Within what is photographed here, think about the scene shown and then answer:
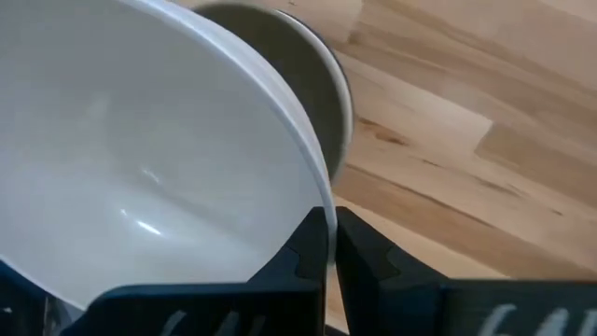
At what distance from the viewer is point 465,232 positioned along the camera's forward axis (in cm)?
30.2

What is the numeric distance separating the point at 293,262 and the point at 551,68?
0.898 ft

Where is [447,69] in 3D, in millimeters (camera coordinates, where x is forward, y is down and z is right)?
(250, -82, 118)

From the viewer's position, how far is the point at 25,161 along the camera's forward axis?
13.8 centimetres

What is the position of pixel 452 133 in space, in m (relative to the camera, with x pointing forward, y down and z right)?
(0.268, -0.031, 0.132)

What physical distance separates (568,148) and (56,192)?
14.11 inches

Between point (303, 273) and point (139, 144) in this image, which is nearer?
point (303, 273)

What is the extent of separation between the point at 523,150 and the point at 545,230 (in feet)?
0.277

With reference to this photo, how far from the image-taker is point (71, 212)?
0.489ft

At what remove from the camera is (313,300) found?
0.116 feet

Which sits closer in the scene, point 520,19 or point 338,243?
point 338,243

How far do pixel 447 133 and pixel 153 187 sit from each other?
23.8cm

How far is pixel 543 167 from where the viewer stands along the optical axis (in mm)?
261

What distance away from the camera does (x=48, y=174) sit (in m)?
0.144

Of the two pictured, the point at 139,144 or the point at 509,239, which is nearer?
the point at 139,144

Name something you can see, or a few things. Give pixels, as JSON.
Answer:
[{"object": "grey bowl", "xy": [321, 84]}]

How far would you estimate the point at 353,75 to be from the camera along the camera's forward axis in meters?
0.270

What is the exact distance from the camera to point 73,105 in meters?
0.133
